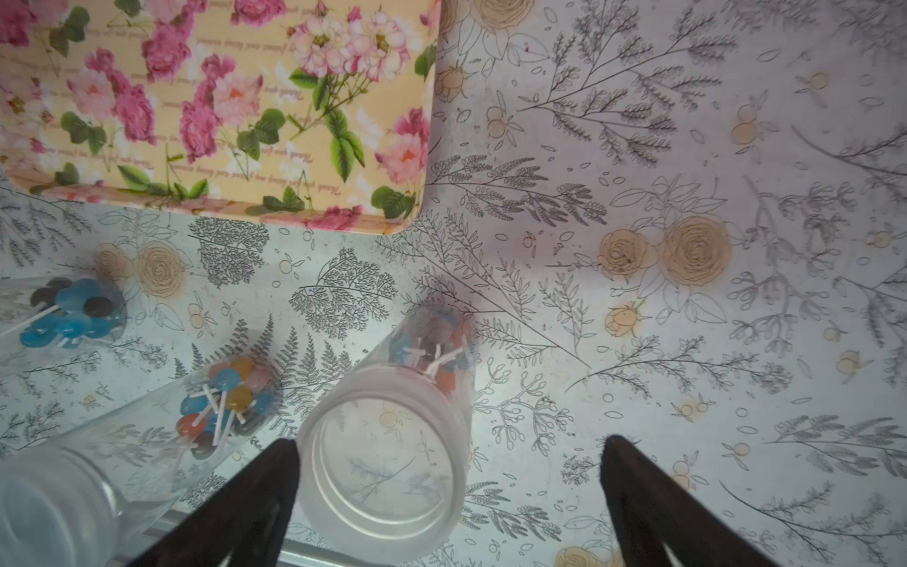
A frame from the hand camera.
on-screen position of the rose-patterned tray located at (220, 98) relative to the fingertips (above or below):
above
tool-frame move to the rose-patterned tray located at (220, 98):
left 15.1 centimetres, up 9.4 centimetres, forward 17.1 centimetres
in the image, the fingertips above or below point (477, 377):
below
